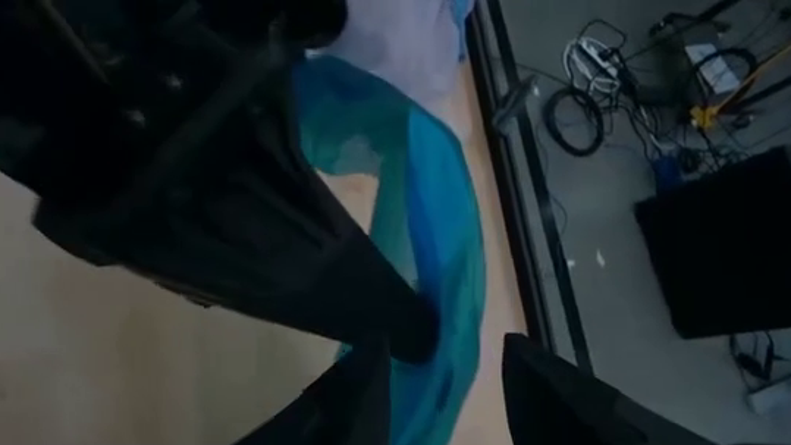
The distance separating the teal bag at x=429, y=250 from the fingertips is 0.036 m.
